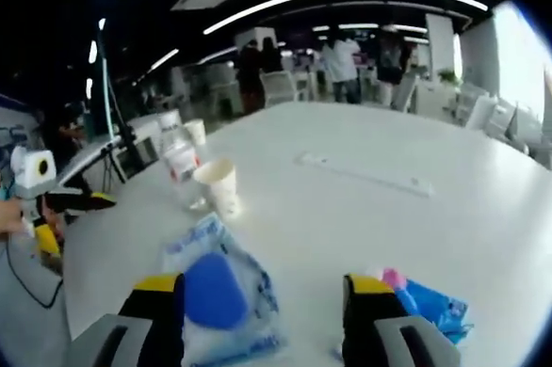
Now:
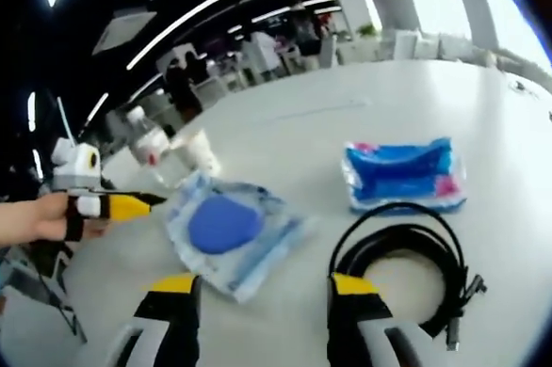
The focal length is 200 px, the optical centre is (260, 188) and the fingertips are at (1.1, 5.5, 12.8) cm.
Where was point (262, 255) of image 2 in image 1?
[228, 358]
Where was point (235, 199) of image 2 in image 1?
[235, 272]
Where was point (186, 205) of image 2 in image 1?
[189, 245]
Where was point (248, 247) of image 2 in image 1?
[224, 336]
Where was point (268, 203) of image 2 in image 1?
[262, 302]
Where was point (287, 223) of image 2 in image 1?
[267, 337]
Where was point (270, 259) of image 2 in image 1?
out of view
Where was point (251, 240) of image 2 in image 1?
[231, 331]
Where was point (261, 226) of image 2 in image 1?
[245, 322]
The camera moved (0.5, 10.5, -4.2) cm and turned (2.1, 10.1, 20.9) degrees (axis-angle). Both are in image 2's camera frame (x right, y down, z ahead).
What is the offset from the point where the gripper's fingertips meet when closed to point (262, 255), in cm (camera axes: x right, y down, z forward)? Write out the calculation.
Same point in image 1: (228, 358)
Lens distortion: too large to triangulate
Depth by eye ≈ 16.5 cm
Right of the camera ≈ 0.1 cm
Down from the camera ≈ 5.7 cm
From the fingertips = (right, down, depth) - fingertips = (0.1, 5.7, 16.5) - (1.1, 5.5, 12.8) = (-1.0, 0.2, 3.7) cm
Between the fingers? no
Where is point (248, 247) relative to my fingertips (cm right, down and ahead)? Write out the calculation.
Same point in image 1: (224, 336)
Lens distortion: too large to triangulate
Depth by eye ≈ 19.0 cm
Right of the camera = (x - centre x) * depth / focal length = (248 - 260) * 19.0 / 200 = -1.1 cm
Down from the camera = (y - centre y) * depth / focal length = (247 - 188) * 19.0 / 200 = 5.6 cm
From the fingertips = (right, down, depth) - fingertips = (-1.1, 5.6, 19.0) - (1.1, 5.5, 12.8) = (-2.2, 0.1, 6.2) cm
Between the fingers? no
